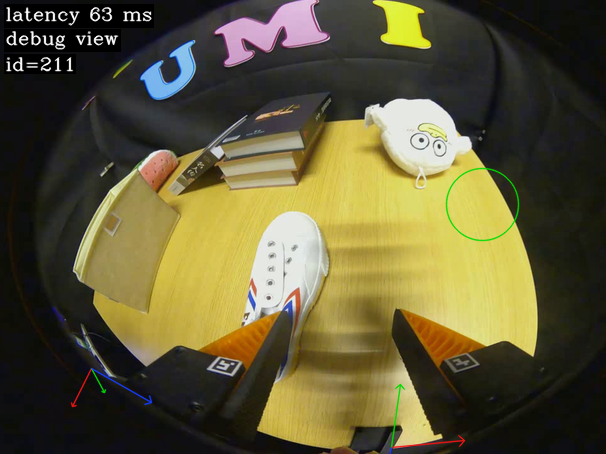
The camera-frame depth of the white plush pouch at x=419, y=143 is 26.4 cm.
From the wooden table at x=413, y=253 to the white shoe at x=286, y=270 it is 15.9 cm.
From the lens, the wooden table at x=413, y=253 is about 23.4 cm away.
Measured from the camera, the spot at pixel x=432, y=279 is 20.5 cm away.
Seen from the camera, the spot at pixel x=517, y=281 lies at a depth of 15.0 cm.
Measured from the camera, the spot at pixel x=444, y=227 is 24.0 cm away.
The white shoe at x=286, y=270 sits 22.3 cm from the camera.
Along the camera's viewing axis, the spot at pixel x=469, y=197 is 25.5 cm out.
